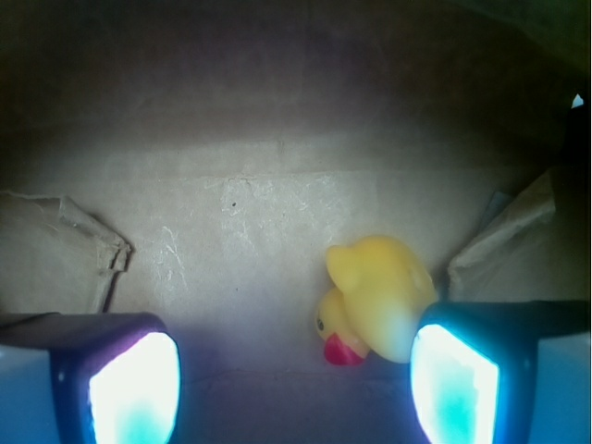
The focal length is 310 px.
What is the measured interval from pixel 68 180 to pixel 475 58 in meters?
0.130

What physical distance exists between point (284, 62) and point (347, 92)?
0.068ft

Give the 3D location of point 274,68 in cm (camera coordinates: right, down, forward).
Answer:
(-0.2, -4.5, 8.7)

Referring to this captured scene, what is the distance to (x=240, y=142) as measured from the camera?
9.6 centimetres

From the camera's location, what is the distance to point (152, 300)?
0.304ft

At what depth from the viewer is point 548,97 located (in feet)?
0.272

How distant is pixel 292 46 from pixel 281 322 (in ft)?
0.259

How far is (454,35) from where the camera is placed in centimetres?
7.5

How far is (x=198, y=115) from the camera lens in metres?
0.093

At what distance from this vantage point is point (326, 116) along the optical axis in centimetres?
9.4

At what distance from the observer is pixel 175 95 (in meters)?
0.090

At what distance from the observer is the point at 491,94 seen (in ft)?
0.285

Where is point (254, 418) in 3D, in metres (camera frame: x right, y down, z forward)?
(-0.008, 0.056, 0.087)

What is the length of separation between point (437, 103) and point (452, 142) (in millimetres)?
13

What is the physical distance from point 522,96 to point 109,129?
12.8 centimetres

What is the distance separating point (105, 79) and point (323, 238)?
0.262 ft

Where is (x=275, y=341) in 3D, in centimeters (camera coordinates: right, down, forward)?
(-0.2, 3.4, 9.0)

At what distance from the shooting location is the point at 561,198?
0.286 ft
